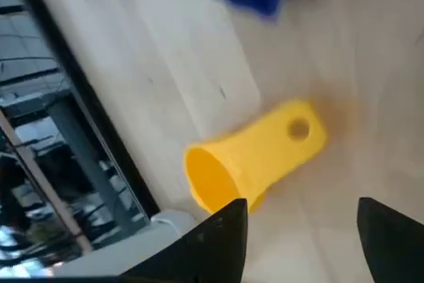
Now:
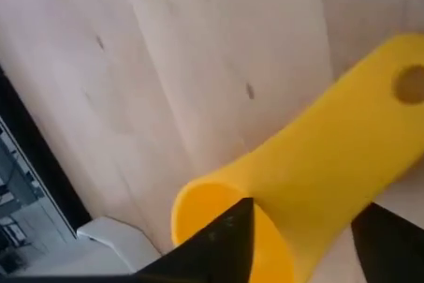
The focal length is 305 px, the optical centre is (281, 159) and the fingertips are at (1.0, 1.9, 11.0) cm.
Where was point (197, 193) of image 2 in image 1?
[196, 154]
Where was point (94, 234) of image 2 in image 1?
[160, 217]
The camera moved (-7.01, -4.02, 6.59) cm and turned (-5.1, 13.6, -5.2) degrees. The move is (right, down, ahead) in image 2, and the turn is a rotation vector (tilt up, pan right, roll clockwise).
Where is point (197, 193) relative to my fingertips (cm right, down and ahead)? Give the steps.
Same point in image 1: (196, 154)
Lens distortion: small
With the camera's turn undone = (196, 154) rotated by (5.1, -13.6, 5.2) degrees = (112, 113)
Disparity in x = 112 - 197 = -85 px
Pixels from centre = 112 - 281 = -169 px
Depth = (focal length * move right - pixels from centre * move ahead) / disparity = (305 * (-7.01) - (-169) * 6.59) / (-85) = (-2138.05 - (-1113.71)) / (-85) = -1024.34 / (-85) = 12.1 cm
Right of the camera = (x - centre x) * depth / focal length = (197 - 281) * 12.1 / 305 = -3.3 cm
Down from the camera = (y - centre y) * depth / focal length = (193 - 159) * 12.1 / 305 = 1.3 cm
Offset = (right, down, depth) - fingertips = (-3.3, 1.3, 12.1) - (1.0, 1.9, 11.0) = (-4.3, -0.6, 1.1) cm
Between the fingers? maybe
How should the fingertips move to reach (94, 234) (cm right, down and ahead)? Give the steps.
Same point in image 1: (160, 217)
Lens distortion: small
With the camera's turn undone = (160, 217) rotated by (5.1, -13.6, 5.2) degrees = (63, 179)
Disparity in y = 179 - 234 = -55 px
Pixels from centre = 179 - 159 = 20 px
Depth = (focal length * move down - pixels from centre * move ahead) / disparity = (305 * (-4.02) - 20 * 6.59) / (-55) = (-1226.1 - 131.8) / (-55) = -1357.9 / (-55) = 24.7 cm
Right of the camera ~ -15.4 cm
Down from the camera ~ 6.2 cm
Offset = (right, down, depth) - fingertips = (-15.4, 6.2, 24.7) - (1.0, 1.9, 11.0) = (-16.4, 4.3, 13.7) cm
Between the fingers? no
